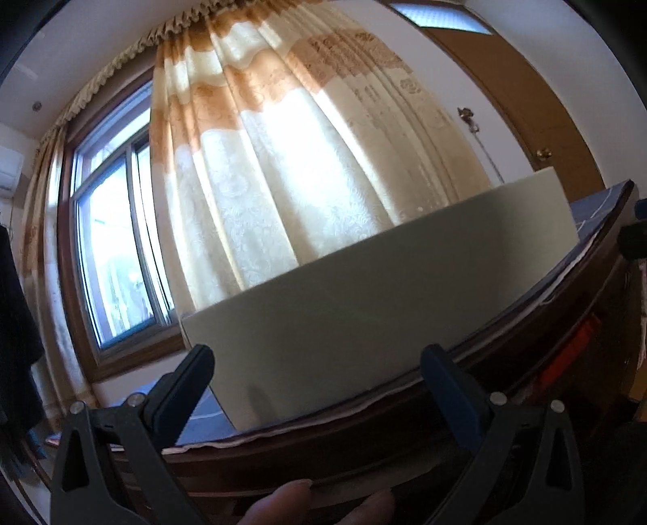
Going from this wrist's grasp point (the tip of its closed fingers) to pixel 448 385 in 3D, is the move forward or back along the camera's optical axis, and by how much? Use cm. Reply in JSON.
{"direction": "back", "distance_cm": 5.0}

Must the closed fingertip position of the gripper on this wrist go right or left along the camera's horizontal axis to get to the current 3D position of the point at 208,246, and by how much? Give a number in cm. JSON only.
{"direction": "left", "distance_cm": 35.5}

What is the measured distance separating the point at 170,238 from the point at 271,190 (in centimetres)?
39.8

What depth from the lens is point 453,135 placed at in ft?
2.389

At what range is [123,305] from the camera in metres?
0.953

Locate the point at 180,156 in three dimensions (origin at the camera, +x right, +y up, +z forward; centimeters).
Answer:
(-52.5, 46.2, 76.6)

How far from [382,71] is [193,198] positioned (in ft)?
2.857

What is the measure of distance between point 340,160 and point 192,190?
517mm

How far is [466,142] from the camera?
0.733 m

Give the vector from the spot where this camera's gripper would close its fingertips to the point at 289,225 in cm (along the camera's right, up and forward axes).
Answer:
(-8.4, 19.1, 62.4)

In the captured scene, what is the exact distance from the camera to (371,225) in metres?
0.750

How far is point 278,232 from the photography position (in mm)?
759

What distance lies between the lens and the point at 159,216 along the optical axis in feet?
2.487

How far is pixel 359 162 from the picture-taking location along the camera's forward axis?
0.744 metres

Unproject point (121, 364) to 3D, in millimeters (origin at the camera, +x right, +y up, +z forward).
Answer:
(-915, -415, 834)

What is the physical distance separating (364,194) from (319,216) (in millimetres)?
161

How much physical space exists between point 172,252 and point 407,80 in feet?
3.634

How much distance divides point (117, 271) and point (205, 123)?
0.832 m

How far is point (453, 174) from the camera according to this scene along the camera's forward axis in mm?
732

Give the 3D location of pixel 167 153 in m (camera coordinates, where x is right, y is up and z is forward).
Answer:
(-0.605, 0.499, 0.781)

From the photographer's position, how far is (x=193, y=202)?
0.755 meters

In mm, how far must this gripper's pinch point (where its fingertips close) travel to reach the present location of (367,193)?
699
